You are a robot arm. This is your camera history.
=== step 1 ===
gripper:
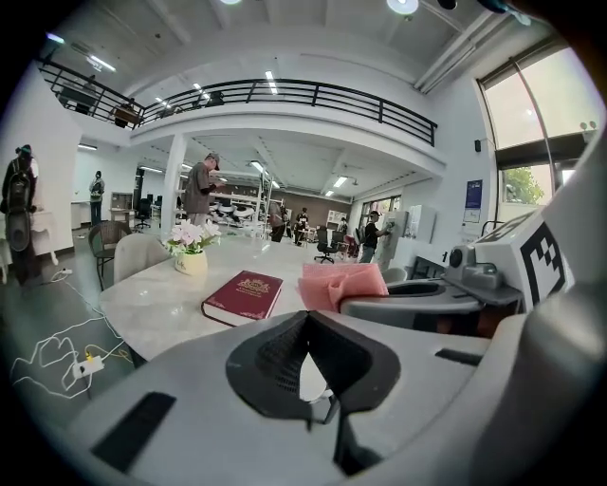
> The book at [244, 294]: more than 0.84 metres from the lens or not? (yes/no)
No.
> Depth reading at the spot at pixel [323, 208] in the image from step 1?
Around 4.81 metres.
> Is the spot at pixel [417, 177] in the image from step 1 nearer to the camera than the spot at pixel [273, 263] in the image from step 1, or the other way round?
That would be the spot at pixel [273, 263] in the image from step 1.
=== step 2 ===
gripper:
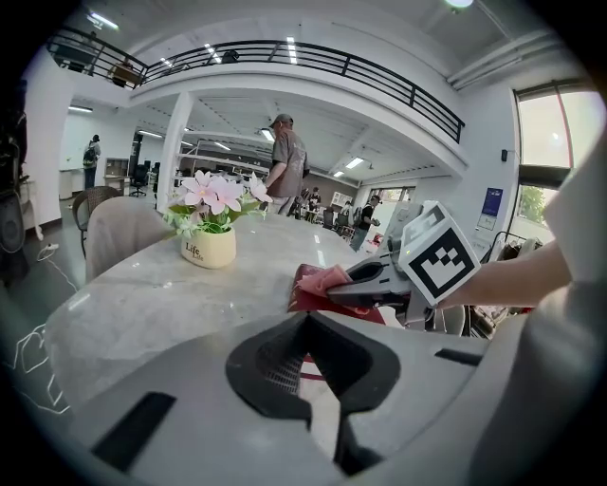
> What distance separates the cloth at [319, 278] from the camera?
0.22 metres from the camera.
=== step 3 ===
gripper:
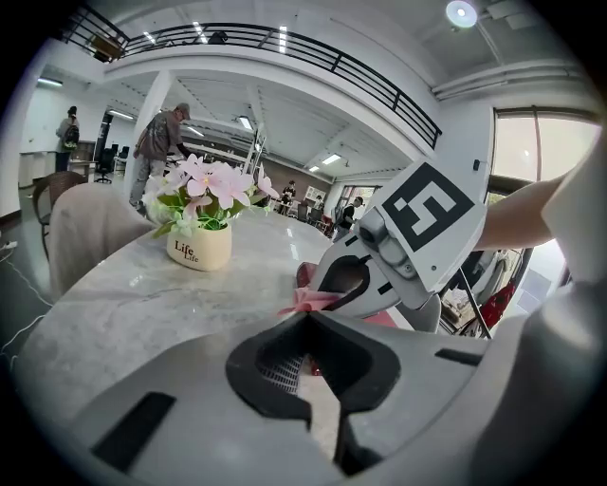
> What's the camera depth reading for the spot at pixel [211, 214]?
It's roughly 0.22 metres from the lens.
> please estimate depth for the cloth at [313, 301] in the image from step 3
0.14 metres from the camera.
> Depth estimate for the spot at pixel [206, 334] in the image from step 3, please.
0.13 metres or so.
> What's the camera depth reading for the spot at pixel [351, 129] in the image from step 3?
I'd estimate 2.33 metres.
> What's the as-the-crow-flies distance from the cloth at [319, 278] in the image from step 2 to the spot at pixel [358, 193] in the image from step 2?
I'd say 5.31 metres.
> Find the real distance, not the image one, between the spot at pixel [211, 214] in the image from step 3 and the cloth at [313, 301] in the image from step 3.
I'd say 0.21 metres.
